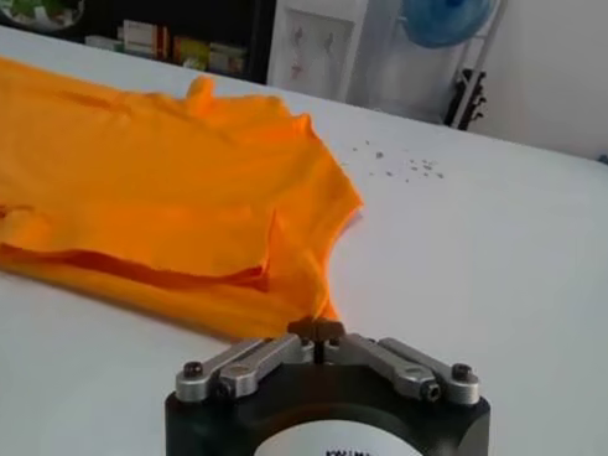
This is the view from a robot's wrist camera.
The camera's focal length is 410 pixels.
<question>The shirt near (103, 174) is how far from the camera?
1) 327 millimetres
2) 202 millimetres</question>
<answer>1)</answer>
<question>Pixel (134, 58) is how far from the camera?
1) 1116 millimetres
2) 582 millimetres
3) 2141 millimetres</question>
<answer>2)</answer>
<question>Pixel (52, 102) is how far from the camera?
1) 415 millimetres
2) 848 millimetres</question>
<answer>1)</answer>
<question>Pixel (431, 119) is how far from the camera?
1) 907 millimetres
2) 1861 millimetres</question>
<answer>2)</answer>
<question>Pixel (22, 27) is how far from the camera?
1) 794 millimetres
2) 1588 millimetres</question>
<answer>2)</answer>
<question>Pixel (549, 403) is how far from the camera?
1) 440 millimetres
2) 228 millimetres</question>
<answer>2)</answer>
